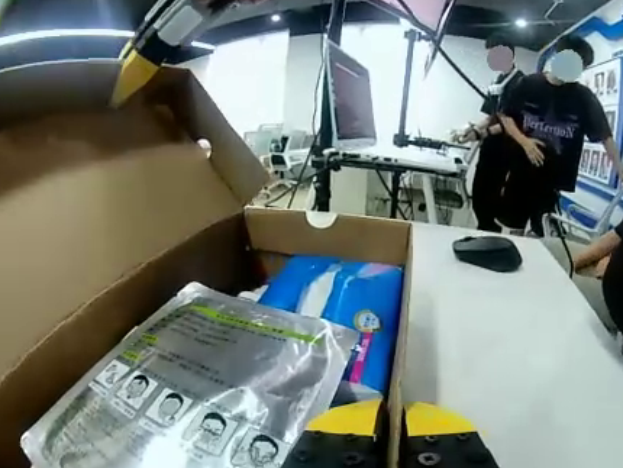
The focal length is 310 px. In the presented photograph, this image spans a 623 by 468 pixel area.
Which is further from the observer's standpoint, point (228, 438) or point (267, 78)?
point (267, 78)

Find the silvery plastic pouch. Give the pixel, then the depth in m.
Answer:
(193, 400), 0.106 m

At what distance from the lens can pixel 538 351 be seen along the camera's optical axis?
19.1 centimetres

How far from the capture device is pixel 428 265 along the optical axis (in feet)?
1.176

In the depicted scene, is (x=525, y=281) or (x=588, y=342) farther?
(x=525, y=281)

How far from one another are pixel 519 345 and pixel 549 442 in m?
0.104

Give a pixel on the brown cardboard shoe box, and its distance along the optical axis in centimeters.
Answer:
(325, 232), 25.5 centimeters

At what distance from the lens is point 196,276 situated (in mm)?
216

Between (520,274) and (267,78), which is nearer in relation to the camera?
(520,274)

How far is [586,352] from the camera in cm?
17.4

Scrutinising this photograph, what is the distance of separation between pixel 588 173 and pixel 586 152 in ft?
0.731

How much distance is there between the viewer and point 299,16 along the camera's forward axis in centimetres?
367.8

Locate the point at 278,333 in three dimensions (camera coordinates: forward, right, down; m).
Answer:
(0.149, -0.018, 0.050)

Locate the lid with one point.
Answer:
[63, 234]

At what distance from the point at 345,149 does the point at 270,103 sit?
13.803 feet

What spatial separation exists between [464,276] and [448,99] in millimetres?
3229

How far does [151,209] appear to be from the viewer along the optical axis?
19.7 centimetres

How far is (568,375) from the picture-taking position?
0.156m

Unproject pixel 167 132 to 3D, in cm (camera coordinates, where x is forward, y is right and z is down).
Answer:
(25.0, -13.7, -9.4)

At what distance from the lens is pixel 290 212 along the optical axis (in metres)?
0.261
